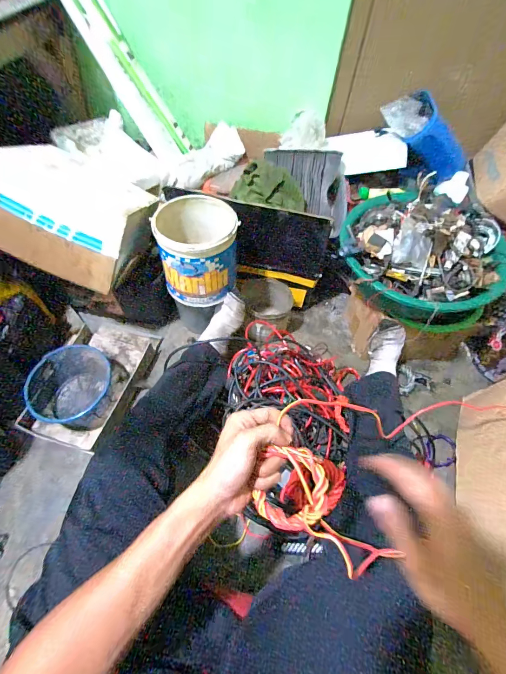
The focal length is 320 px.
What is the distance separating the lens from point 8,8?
0.661 m

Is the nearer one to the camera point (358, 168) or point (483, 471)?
point (483, 471)

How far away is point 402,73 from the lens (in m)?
0.843

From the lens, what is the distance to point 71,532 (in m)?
0.451

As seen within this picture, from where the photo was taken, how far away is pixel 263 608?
0.453 meters

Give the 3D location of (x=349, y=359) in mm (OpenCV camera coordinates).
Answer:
(282, 65, 946)

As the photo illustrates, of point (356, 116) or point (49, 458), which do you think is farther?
point (356, 116)

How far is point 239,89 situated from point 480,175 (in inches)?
27.60

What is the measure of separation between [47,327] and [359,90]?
41.52 inches

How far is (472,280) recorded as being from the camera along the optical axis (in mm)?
663

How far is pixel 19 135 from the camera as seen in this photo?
740mm

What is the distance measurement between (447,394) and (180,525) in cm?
87.8

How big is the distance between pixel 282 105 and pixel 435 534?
1057 millimetres

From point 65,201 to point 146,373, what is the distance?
422mm

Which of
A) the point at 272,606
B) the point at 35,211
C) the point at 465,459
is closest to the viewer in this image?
the point at 272,606

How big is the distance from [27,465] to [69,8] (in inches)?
40.40

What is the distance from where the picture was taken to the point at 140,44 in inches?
32.67

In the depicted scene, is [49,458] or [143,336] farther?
[143,336]

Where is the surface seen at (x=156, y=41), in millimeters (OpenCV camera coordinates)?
(-249, -764, 832)

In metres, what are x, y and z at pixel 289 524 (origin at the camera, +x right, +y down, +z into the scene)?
(0.037, 0.192, 0.329)

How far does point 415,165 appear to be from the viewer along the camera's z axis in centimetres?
87.5

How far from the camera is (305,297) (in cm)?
97.6

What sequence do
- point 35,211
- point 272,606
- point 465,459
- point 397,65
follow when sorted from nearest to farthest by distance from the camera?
point 272,606, point 35,211, point 465,459, point 397,65
